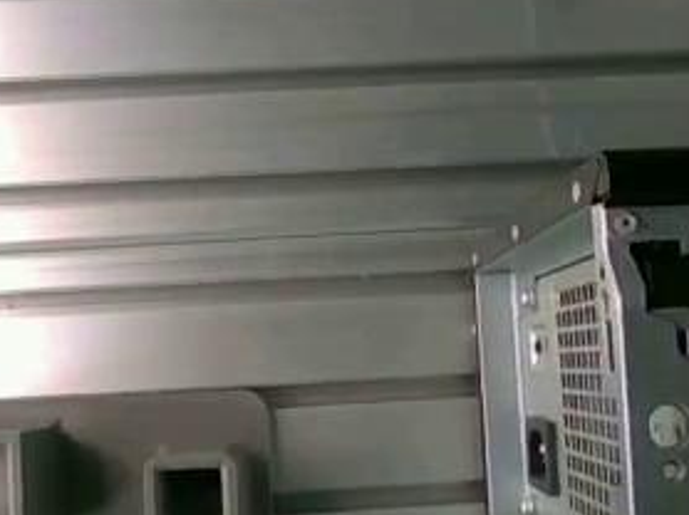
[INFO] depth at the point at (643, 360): 0.20 m
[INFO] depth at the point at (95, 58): 0.37 m
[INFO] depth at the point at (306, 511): 0.36 m
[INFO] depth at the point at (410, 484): 0.36 m
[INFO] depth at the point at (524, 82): 0.38 m
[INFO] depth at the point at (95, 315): 0.36 m
